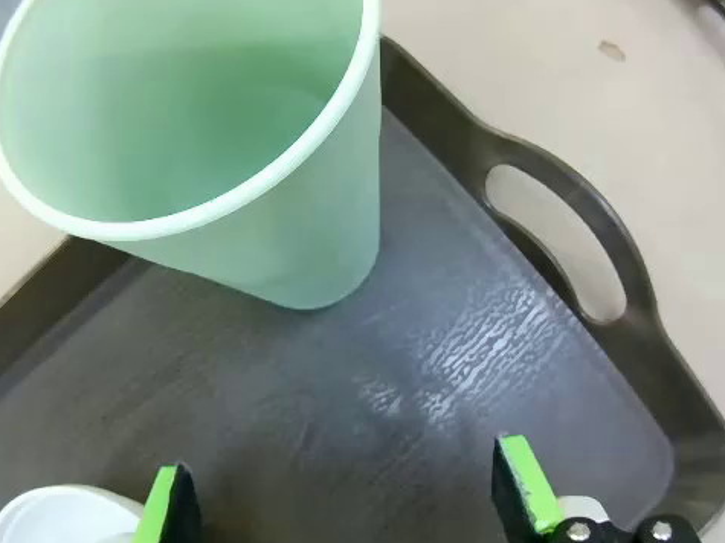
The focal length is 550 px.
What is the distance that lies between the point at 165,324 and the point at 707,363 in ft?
0.880

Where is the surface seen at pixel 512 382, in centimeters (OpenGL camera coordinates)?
(6.7, -4.9, -23.8)

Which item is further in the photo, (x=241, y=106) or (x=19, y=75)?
(x=241, y=106)

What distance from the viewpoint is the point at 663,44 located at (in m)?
0.276

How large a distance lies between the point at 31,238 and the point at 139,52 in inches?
5.93

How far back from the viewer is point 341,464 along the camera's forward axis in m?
0.229

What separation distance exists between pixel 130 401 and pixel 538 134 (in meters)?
0.233

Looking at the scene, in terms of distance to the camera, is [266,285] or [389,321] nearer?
[266,285]

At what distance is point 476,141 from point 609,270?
90 mm

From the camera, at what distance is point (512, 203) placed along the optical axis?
25.3 cm

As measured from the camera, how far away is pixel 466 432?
233mm

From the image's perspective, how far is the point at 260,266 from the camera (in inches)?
5.35

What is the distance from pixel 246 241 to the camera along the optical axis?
111 mm

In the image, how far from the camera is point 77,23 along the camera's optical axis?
0.389ft

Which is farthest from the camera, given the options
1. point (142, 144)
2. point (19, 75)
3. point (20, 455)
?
point (20, 455)

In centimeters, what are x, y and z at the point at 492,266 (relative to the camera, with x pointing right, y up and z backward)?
(5.9, 0.2, -24.7)

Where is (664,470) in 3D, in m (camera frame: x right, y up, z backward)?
(0.148, -0.095, -0.229)

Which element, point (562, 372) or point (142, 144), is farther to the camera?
point (562, 372)

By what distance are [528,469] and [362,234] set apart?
9.2 cm

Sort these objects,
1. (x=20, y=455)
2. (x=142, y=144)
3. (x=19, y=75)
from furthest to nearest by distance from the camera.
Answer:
1. (x=20, y=455)
2. (x=142, y=144)
3. (x=19, y=75)

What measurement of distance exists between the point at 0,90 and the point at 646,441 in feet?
0.918

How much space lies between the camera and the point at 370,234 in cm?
19.6

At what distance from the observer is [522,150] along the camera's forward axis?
24.6 cm
